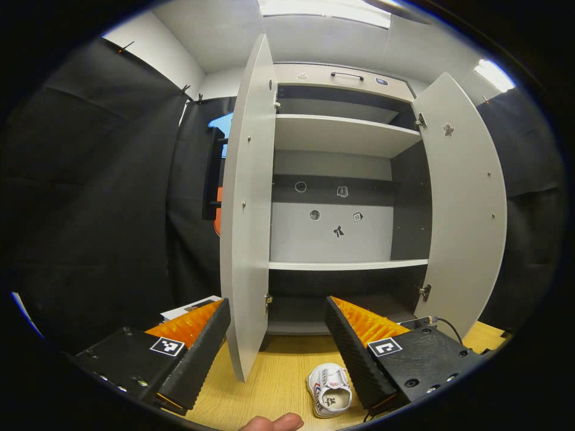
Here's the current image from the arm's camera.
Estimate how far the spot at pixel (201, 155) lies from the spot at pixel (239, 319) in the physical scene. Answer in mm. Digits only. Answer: 951
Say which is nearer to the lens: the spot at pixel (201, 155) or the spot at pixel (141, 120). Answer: spot at pixel (141, 120)
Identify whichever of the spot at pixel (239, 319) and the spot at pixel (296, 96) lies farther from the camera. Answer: spot at pixel (296, 96)
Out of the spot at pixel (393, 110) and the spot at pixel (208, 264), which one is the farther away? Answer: spot at pixel (208, 264)
